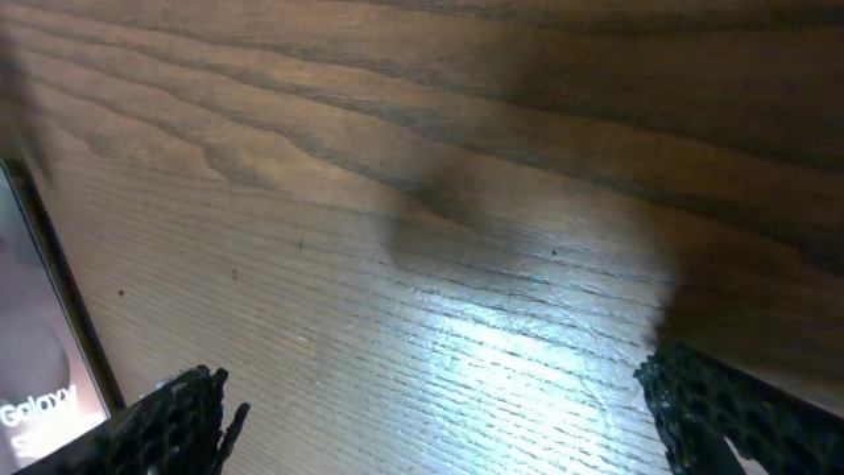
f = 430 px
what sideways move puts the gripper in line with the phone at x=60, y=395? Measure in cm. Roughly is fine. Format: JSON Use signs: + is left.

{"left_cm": 19}

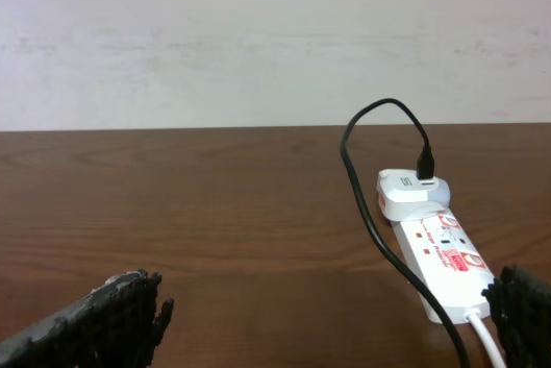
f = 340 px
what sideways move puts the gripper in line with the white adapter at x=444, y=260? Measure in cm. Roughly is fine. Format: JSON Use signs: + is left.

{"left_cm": -11}

